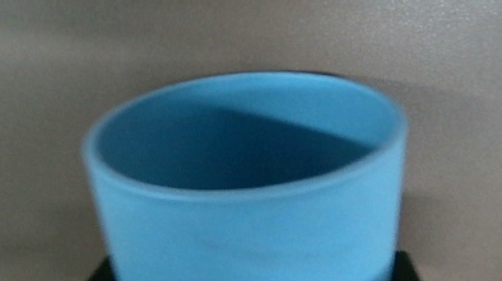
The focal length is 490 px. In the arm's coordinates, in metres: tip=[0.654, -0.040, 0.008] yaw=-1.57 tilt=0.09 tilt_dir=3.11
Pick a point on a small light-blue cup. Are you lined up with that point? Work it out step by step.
Small light-blue cup: pixel (250, 220)
Spot straight below the gripper: (259, 256)
Error right in the picture ≈ 0.002 m
Error up in the picture ≈ 0.046 m
Picture right, in the arm's axes = (cos(yaw), sin(yaw)) = (cos(-1.57), sin(-1.57)) = (0.001, -1.000)
Picture up, in the arm's axes = (-sin(yaw), cos(yaw)) = (1.000, 0.001)
Move = error right * picture right + error up * picture up = 0.002 * (0.001, -1.000) + 0.046 * (1.000, 0.001) = (0.046, -0.002) m
Target = tip + move = (0.654, -0.040) + (0.046, -0.002) = (0.700, -0.042) m
Distance to move = sqrt(0.046^2 + (-0.002)^2) = 0.046 m
Lined up (within 0.02 m)? 0.046 >= 0.02, so no
